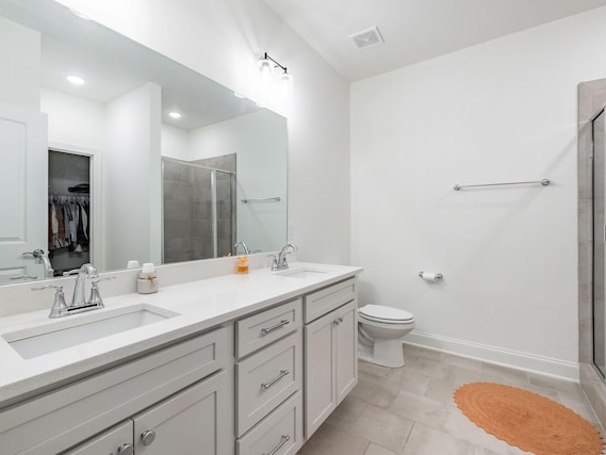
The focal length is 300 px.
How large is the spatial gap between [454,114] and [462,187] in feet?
2.07

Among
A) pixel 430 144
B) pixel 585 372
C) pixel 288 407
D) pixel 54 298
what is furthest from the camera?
pixel 430 144

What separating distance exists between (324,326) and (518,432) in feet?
3.91

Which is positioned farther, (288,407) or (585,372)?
(585,372)

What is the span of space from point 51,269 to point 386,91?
9.57 ft

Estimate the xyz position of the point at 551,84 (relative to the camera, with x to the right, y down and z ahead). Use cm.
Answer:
(181, -104, 225)

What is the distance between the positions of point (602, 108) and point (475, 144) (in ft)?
2.41

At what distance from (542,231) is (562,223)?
0.13 m

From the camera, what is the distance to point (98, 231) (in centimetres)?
117

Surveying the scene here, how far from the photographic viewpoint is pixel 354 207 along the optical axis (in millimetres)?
3081

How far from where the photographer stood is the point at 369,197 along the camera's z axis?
300cm

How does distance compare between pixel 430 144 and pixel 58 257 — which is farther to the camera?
pixel 430 144

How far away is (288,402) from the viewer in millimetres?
1268

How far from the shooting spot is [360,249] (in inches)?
120

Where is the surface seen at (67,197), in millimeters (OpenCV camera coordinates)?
(-868, -110, 1069)

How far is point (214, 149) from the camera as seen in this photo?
1667 mm

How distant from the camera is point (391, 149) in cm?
289

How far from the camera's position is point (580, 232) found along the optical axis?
2158 mm

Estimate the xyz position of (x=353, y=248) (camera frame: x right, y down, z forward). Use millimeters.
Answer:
(507, 219, 3079)

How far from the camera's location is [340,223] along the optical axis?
9.47 feet

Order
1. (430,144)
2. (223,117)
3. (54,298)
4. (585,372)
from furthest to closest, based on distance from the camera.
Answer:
(430,144)
(585,372)
(223,117)
(54,298)

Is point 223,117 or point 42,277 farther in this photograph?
point 223,117

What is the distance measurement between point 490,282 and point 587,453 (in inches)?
46.5
